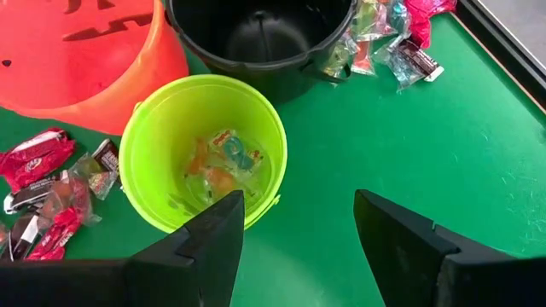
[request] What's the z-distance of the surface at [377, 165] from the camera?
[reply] 0.349 m
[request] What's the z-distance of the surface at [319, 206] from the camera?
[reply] 0.340 m
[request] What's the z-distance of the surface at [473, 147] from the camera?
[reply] 0.350 m
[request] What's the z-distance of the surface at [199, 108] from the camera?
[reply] 0.296 m
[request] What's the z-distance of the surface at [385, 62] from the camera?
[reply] 0.375 m
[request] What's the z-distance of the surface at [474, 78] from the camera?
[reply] 0.370 m
